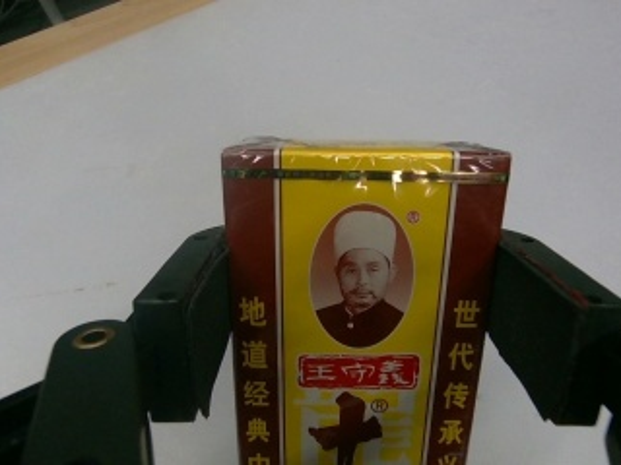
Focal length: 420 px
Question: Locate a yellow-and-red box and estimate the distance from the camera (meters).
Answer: column 365, row 299, 0.09 metres

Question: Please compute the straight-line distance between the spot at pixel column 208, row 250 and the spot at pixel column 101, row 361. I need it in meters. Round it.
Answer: 0.03

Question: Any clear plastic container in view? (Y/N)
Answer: N

